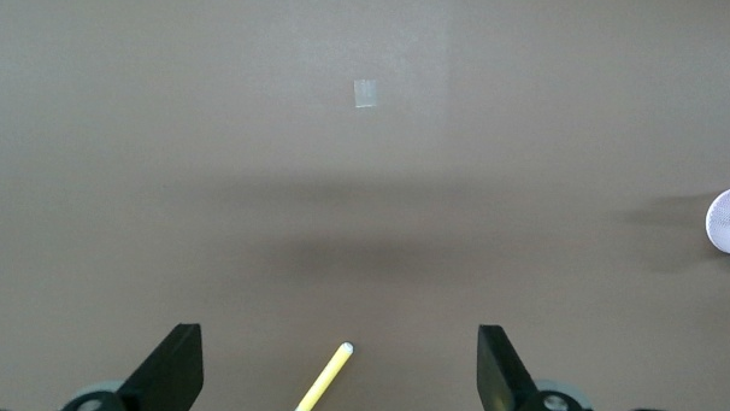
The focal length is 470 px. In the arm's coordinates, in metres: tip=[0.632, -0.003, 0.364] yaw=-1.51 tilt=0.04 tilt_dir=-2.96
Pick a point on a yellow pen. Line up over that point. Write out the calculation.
Yellow pen: at (319, 388)
Where the gripper would land: (359, 170)
Error right in the picture ≈ -0.053 m
Error up in the picture ≈ -0.258 m
Picture right, in the arm's axes = (cos(yaw), sin(yaw)) = (cos(-1.51), sin(-1.51)) = (0.061, -0.998)
Picture up, in the arm's axes = (-sin(yaw), cos(yaw)) = (0.998, 0.061)
Move = error right × picture right + error up × picture up = -0.053 × (0.061, -0.998) + (-0.258) × (0.998, 0.061) = (-0.261, 0.037) m
New position = tip + move = (0.632, -0.003) + (-0.261, 0.037) = (0.371, 0.034) m
Length of the move = √((-0.261)² + 0.037²) = 0.264 m
Lined up before the move (within 0.02 m)? 0.264 ≥ 0.02, so no
